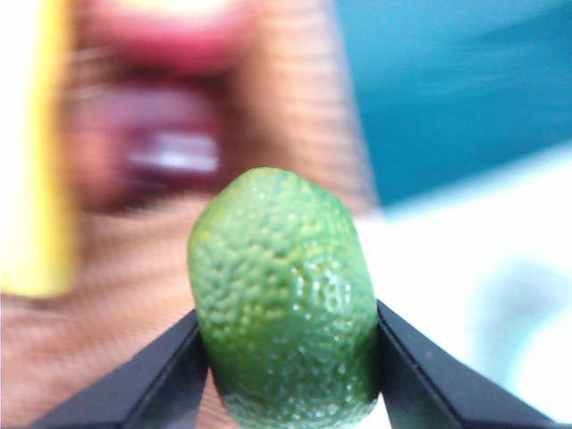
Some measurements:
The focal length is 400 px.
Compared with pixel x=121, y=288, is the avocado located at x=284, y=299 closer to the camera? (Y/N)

Y

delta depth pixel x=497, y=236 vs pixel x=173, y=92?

By about 3.9 inches.

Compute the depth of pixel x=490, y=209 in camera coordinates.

The camera is 11.2 inches from pixel x=490, y=209.

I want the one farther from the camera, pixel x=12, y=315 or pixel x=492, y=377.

That's pixel x=492, y=377.

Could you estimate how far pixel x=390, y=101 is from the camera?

Looks like 10.6 inches.

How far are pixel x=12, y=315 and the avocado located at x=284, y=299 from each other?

Around 7.1 inches.

